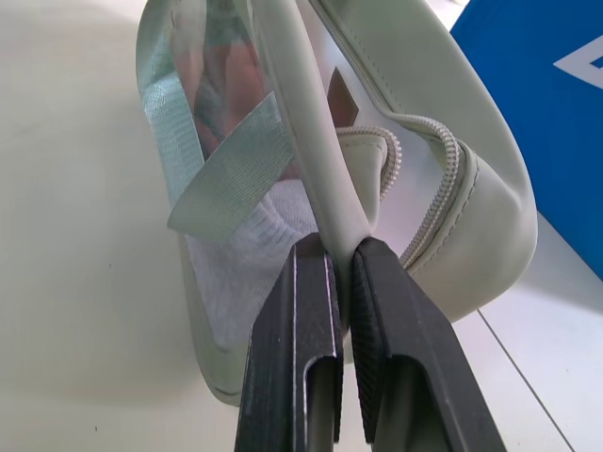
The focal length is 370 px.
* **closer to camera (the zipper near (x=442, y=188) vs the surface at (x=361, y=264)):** The surface at (x=361, y=264).
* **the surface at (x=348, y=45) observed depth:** 13 cm.
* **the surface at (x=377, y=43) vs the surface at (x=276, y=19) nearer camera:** The surface at (x=276, y=19).
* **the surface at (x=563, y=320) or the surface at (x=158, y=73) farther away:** The surface at (x=563, y=320).
